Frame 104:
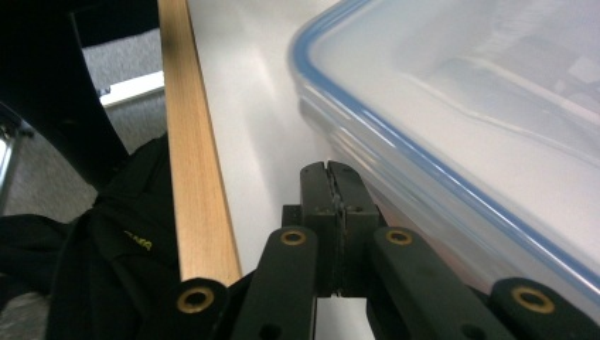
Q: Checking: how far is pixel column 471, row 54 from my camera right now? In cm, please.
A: 17.3 centimetres
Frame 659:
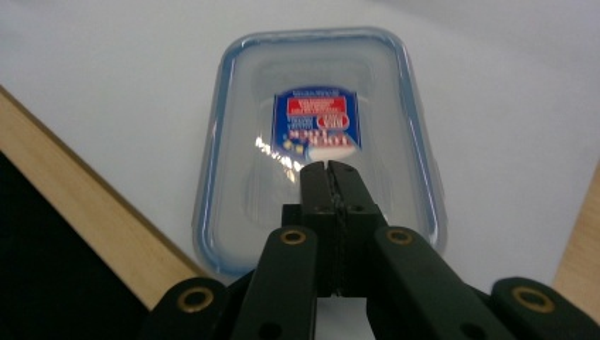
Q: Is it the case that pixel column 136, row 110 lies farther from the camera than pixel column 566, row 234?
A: yes
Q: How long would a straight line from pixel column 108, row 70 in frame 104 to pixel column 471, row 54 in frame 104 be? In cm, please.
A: 152.5 centimetres
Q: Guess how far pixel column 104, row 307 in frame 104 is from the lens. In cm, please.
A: 18.8 centimetres
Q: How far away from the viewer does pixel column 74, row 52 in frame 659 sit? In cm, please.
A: 24.1 centimetres
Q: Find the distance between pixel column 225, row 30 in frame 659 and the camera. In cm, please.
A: 24.2 centimetres
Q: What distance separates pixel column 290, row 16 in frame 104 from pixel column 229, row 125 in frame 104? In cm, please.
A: 10.1 centimetres
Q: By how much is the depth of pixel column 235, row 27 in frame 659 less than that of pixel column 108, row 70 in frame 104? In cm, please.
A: 108.3 centimetres
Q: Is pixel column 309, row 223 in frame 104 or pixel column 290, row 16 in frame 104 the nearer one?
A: pixel column 309, row 223 in frame 104
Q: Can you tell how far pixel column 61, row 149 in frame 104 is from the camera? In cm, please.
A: 36.2 centimetres
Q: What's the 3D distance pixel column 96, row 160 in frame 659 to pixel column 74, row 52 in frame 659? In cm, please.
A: 11.0 centimetres
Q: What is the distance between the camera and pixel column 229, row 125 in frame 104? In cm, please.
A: 17.5 centimetres
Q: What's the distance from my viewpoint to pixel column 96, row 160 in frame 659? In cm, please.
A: 19.4 centimetres
